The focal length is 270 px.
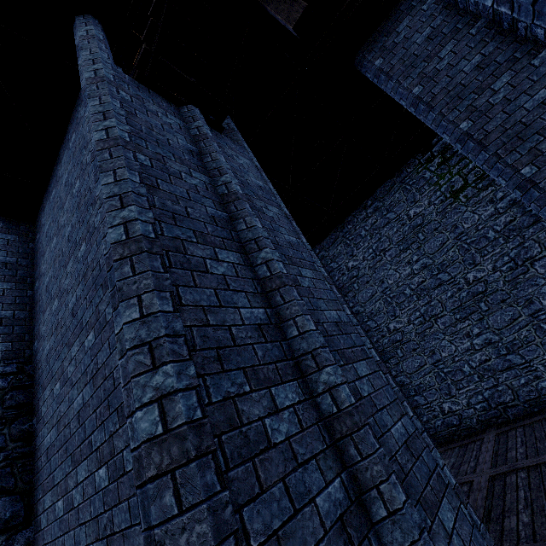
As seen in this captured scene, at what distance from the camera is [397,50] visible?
6598 mm

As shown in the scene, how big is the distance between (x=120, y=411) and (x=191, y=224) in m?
1.94

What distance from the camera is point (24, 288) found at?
249 inches

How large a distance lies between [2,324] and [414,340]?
502 inches

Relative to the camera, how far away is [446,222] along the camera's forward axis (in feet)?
35.8

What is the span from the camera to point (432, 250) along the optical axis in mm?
11125

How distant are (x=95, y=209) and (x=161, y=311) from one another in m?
2.89

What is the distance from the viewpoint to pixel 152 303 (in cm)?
195

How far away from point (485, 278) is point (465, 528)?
374 inches

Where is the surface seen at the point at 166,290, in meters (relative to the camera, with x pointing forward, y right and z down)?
(2.09, -0.81, 0.13)

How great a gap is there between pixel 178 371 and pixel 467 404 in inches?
464

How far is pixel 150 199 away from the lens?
2.68m

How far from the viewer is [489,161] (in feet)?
17.2

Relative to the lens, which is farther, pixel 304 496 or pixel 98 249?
pixel 98 249

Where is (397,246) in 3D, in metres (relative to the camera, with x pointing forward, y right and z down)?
(12.03, 5.51, -1.18)

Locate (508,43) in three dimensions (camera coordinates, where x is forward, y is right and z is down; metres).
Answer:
(5.17, 4.47, -4.35)

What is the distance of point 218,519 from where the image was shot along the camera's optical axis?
139 centimetres

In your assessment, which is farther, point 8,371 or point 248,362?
point 8,371

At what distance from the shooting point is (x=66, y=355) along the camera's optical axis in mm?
4016

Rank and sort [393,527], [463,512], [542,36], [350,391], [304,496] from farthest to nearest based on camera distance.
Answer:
[542,36]
[463,512]
[350,391]
[393,527]
[304,496]

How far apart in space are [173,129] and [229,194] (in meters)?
1.47

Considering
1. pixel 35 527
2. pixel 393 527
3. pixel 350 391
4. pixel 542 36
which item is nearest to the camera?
pixel 393 527

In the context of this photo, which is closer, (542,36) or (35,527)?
(35,527)
